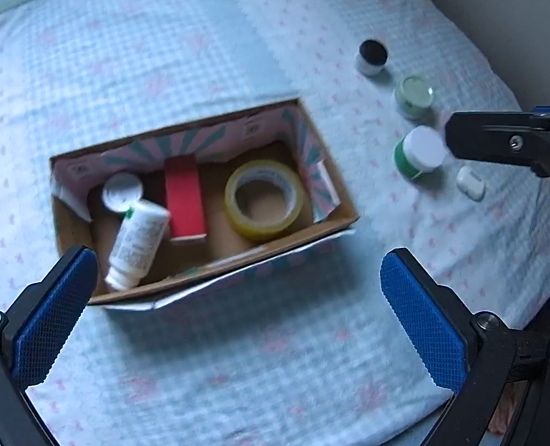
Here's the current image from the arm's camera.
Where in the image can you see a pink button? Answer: not found
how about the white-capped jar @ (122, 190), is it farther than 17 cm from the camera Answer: yes
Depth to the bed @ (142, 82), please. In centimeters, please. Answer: 43.9
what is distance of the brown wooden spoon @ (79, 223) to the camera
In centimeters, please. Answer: not visible
